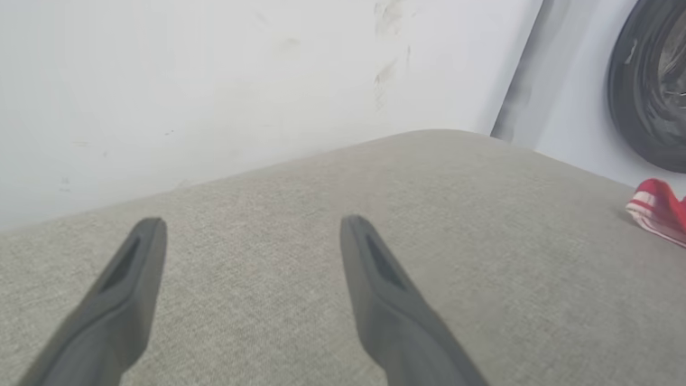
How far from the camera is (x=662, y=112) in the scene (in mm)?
987

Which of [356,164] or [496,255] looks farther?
[356,164]

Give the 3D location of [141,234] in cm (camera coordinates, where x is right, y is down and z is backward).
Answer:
(-4.3, 0.9, -8.9)

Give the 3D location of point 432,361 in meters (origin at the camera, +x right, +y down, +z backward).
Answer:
(0.013, 0.026, -0.070)

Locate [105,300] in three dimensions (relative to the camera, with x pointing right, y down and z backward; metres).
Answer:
(-0.042, 0.019, -0.073)

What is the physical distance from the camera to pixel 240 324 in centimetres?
18.7

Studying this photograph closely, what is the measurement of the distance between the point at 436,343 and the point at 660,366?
0.208 m

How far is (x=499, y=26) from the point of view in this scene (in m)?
0.883

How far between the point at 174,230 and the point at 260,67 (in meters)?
0.305

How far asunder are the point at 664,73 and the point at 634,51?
11.8cm

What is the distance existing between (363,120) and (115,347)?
64.1cm

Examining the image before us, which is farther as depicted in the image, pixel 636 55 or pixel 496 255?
pixel 636 55

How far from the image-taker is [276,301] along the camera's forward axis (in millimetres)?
205

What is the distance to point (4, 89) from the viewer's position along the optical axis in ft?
1.027

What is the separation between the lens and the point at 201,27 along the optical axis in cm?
42.4

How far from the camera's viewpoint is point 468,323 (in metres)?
0.219

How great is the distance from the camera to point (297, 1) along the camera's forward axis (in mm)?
502

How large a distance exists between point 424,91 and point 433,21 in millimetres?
117

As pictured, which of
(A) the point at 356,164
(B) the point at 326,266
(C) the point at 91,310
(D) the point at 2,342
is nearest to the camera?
(C) the point at 91,310

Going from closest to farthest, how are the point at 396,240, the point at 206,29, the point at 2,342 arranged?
the point at 2,342 → the point at 396,240 → the point at 206,29

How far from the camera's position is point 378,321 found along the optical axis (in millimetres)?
81

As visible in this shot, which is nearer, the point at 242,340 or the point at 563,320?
the point at 242,340

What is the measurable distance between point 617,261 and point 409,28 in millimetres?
474
